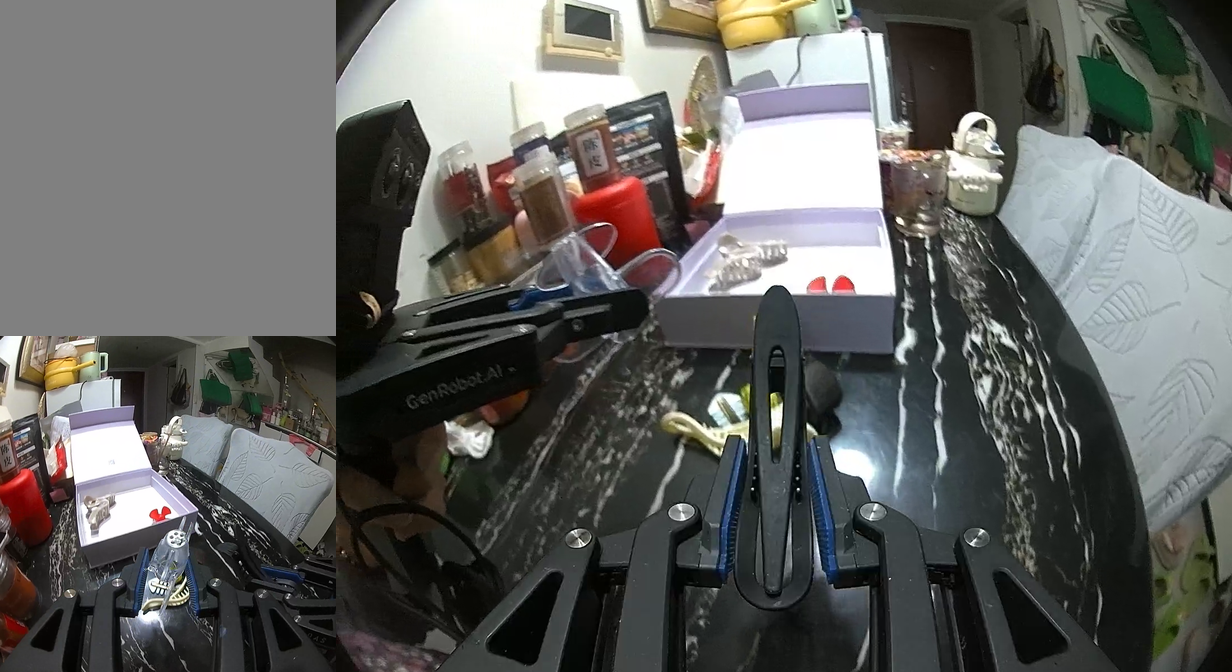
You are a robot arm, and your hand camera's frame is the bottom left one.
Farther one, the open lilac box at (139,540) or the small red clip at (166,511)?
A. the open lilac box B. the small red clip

B

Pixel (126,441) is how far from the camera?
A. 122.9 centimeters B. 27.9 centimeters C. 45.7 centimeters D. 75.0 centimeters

C

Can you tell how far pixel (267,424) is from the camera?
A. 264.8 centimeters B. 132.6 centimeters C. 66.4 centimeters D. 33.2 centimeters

B

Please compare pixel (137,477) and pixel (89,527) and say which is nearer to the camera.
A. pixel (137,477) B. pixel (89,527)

B

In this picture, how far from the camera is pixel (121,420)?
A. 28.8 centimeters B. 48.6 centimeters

B

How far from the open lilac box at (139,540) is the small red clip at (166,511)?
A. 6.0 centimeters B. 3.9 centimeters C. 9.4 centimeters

C

